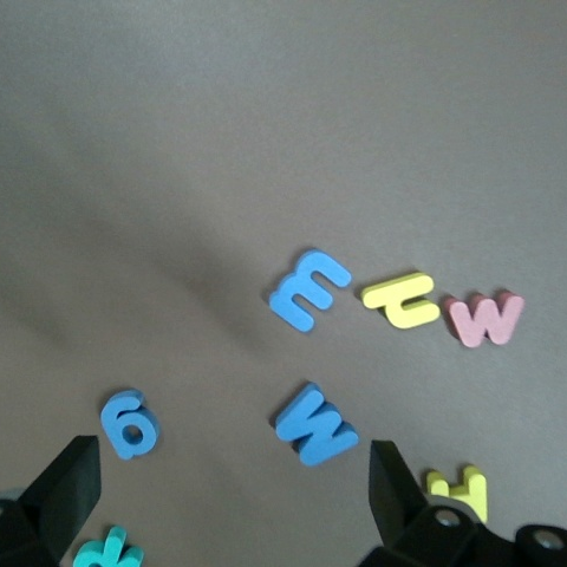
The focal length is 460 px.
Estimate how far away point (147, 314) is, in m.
0.222
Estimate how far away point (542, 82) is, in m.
0.202
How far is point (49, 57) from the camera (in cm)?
19.4
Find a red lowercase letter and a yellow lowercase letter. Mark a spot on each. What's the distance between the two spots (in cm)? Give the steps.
Red lowercase letter: at (484, 318), depth ≈ 21.9 cm
Yellow lowercase letter: at (404, 299), depth ≈ 21.6 cm
Offset across the image ≈ 4.1 cm
Depth offset = 21.9 - 21.6 = 0.3 cm
Total distance = √(offset across the image² + depth offset²) = √(4.1² + 0.3²) = 4.1 cm
